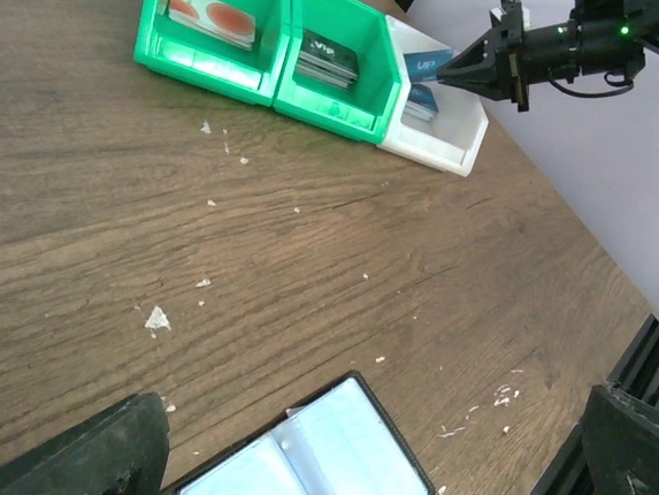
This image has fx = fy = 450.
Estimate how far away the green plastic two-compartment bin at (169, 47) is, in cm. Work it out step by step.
Physical size: about 12.1 cm
Opposite edges: (142, 15), (288, 41)
Apparent size = sqrt((288 - 142)^2 + (41 - 15)^2) = 148 px
Distance = focal length * physical size / apparent size = 450 * 12.1 / 148 = 36.8 cm
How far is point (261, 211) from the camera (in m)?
0.39
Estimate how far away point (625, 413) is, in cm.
7.9
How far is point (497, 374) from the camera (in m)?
0.42
